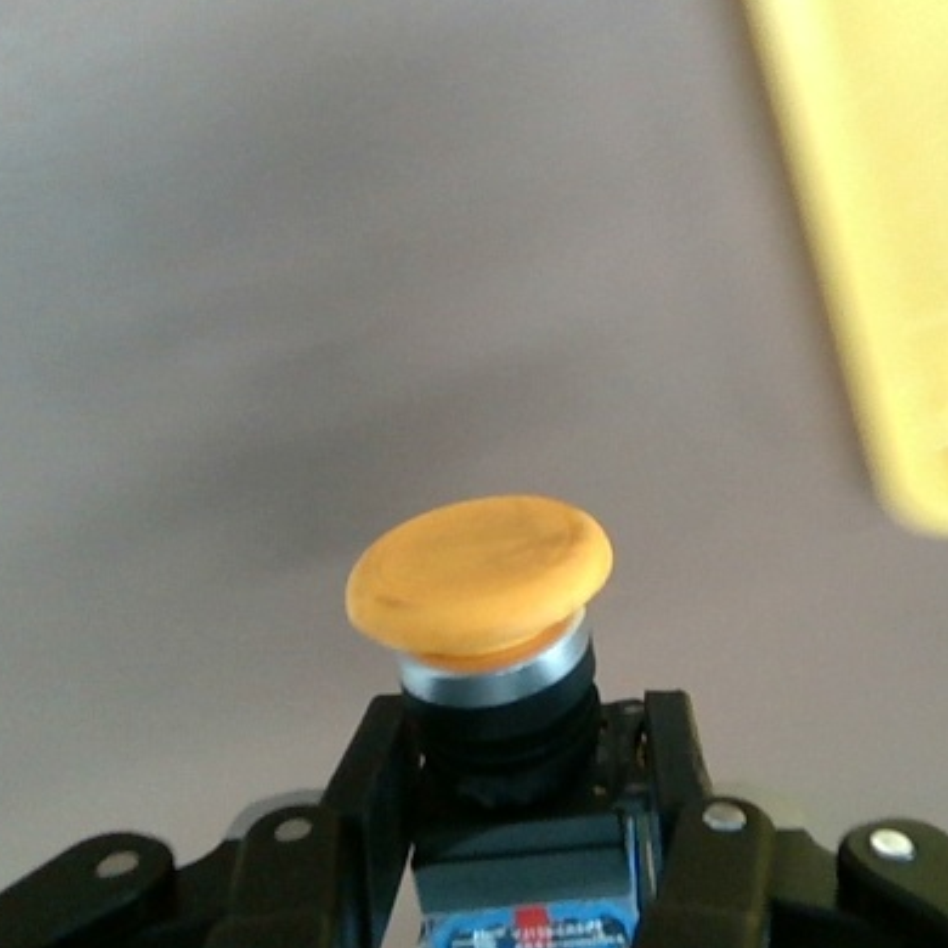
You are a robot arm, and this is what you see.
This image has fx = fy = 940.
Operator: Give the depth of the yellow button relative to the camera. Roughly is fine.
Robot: Estimated at 130 mm.
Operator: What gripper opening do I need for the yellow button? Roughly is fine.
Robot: That'd be about 37 mm.
